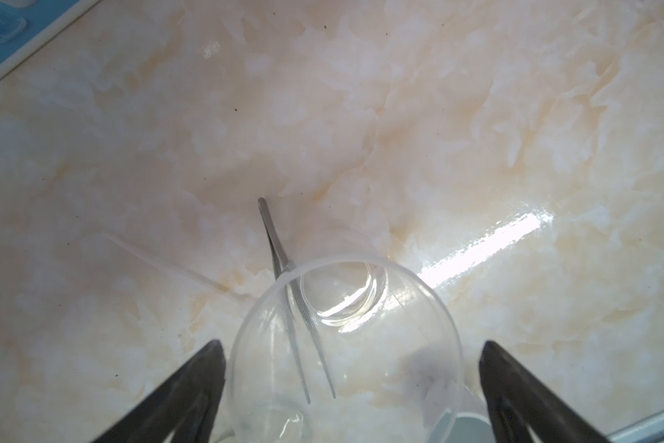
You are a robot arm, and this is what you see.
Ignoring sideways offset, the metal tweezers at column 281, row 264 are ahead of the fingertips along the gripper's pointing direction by 8.6 centimeters.
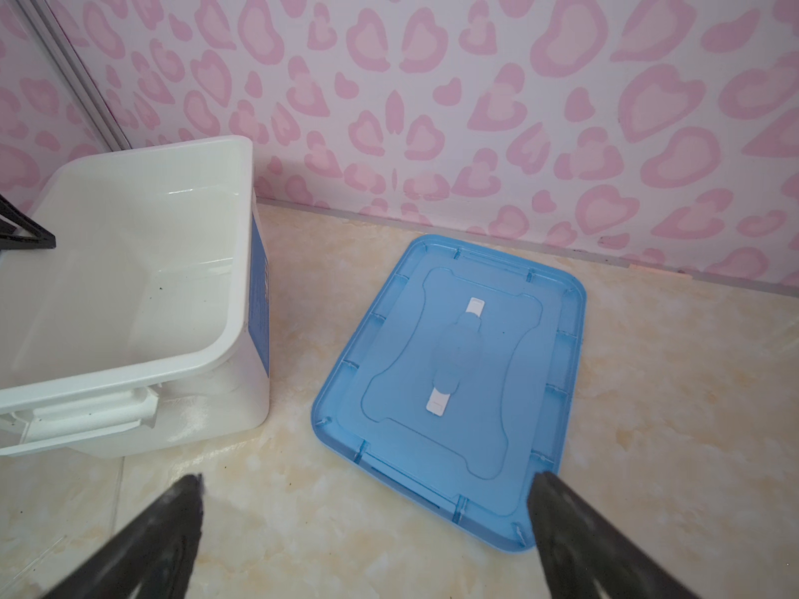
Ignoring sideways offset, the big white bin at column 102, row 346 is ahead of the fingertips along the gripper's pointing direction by 27.6 centimeters.
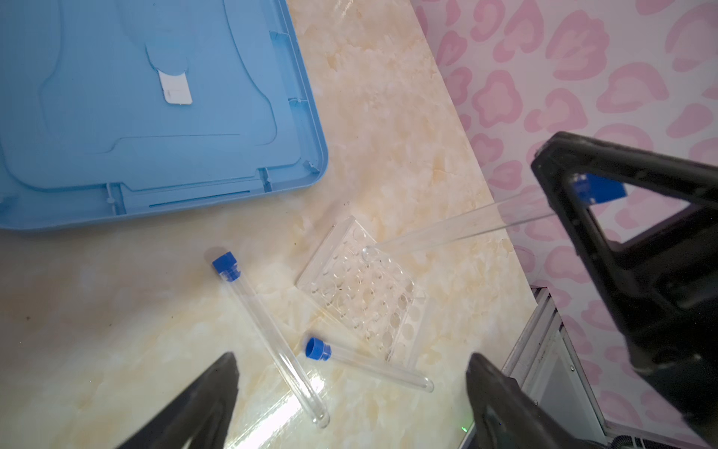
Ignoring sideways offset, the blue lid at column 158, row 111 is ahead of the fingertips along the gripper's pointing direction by 15.6 centimeters.
